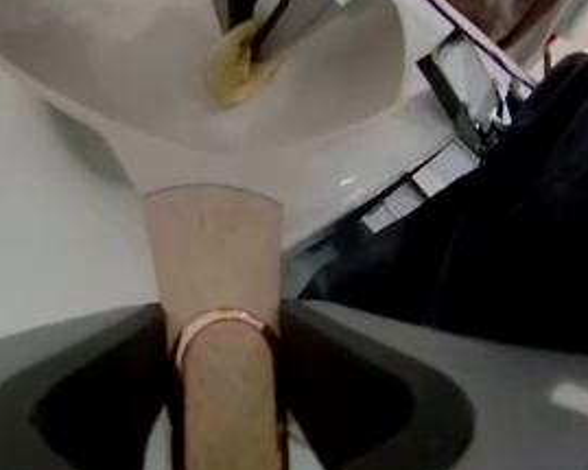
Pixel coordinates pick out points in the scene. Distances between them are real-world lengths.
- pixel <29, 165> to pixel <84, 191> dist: 3.6 cm
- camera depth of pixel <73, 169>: 14.8 cm
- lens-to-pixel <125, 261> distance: 14.9 cm
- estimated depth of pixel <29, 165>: 13.8 cm
